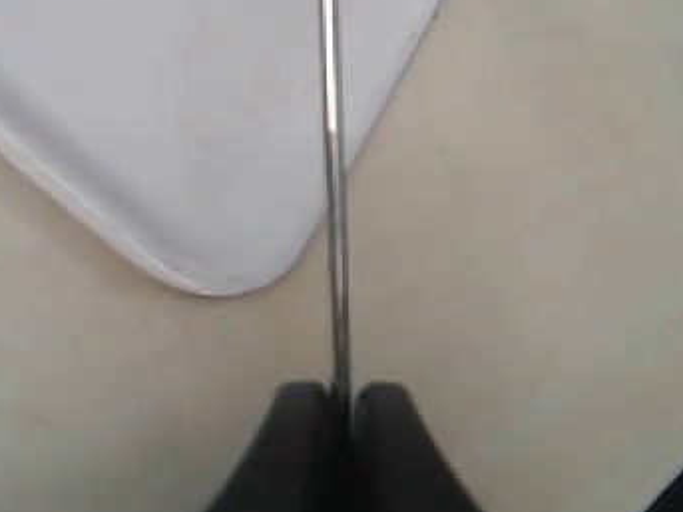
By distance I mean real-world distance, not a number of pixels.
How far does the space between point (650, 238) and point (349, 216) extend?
14.2 centimetres

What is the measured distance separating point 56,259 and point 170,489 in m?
0.053

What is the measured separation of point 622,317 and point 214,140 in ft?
0.537

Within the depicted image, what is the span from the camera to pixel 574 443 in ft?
0.979

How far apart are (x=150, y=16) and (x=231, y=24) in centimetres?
2.3

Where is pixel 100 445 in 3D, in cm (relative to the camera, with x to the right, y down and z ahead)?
(-4.8, 3.8, 20.0)

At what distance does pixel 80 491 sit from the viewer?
0.641 ft

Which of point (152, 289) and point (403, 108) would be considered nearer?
point (152, 289)

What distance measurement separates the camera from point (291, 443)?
0.099 meters

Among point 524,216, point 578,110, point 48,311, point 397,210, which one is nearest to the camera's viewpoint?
point 48,311

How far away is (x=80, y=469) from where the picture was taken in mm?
196

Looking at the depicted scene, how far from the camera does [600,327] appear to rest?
319mm

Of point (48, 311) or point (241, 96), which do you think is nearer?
point (48, 311)

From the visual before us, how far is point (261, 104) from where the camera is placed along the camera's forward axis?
243mm

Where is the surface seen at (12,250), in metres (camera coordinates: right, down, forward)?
(-0.066, -0.001, 0.196)

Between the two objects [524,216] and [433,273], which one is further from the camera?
[524,216]

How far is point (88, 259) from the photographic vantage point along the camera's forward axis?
20.6cm

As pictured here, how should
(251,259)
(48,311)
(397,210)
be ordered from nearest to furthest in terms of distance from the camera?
(48,311) → (251,259) → (397,210)

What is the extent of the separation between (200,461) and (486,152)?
137 millimetres

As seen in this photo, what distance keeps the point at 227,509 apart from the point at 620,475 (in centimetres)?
24.6

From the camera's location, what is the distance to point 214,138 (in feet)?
0.761

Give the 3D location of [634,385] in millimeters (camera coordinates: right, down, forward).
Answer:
(95, 42, 324)

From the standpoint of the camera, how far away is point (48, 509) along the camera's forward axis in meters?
0.191
